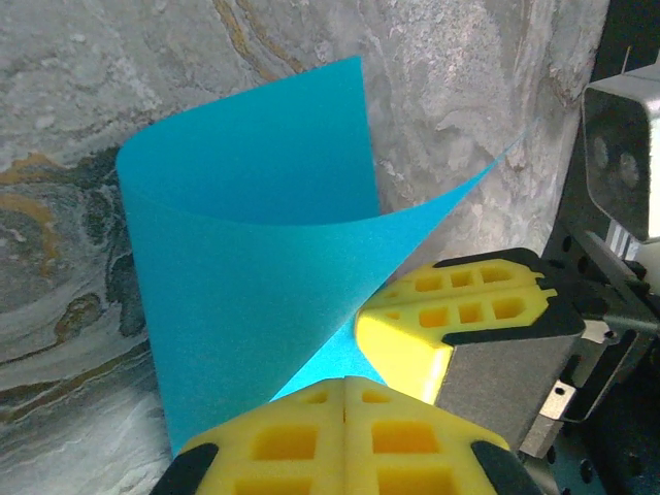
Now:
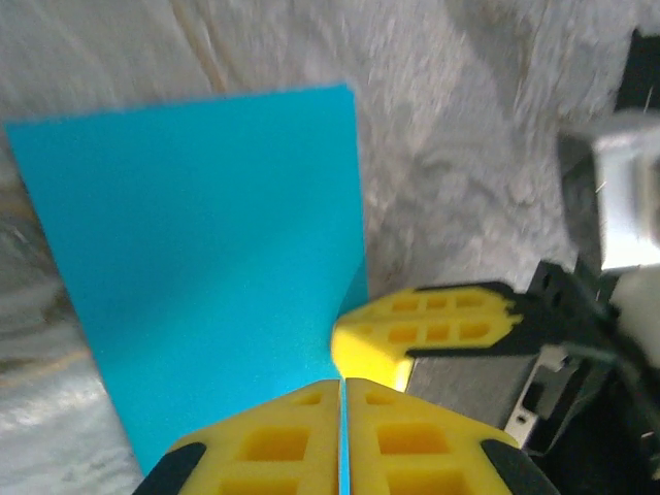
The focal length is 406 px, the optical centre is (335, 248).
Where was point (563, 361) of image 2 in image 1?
[606, 335]
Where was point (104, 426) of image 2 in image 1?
[131, 445]
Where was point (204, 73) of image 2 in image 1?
[224, 26]
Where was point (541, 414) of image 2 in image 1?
[578, 384]
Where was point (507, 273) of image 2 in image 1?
[501, 239]
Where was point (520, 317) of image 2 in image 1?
[553, 289]
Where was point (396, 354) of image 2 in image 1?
[433, 339]
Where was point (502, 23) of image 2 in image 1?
out of view
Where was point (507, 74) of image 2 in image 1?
[511, 31]
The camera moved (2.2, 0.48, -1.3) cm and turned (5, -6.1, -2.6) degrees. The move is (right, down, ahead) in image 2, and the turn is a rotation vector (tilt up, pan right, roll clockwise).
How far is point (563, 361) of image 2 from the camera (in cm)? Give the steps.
Same point in image 1: (606, 335)
Lens distortion: small
Corrected for the turn = (606, 335) rotated by (-5, 6.1, 2.6) degrees = (676, 397)
Disparity in x = 676 − 563 = 113 px
Pixels from centre = 676 − 335 = 341 px
Depth = (focal length × move right − pixels from centre × move ahead) ÷ disparity = (406 × 2.2 − 341 × (-1.3)) ÷ 113 = (893.2 − (-443.3)) ÷ 113 = 1336.5 ÷ 113 = 11.8 cm
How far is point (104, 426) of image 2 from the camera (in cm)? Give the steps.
Same point in image 1: (131, 445)
Lens distortion: small
Corrected for the turn = (131, 445) rotated by (-5, 6.1, 2.6) degrees = (165, 471)
Disparity in x = 165 − 104 = 61 px
Pixels from centre = 165 − 335 = -170 px
Depth = (focal length × move right − pixels from centre × move ahead) ÷ disparity = (406 × 2.2 − (-170) × (-1.3)) ÷ 61 = (893.2 − 221) ÷ 61 = 672.2 ÷ 61 = 11.0 cm
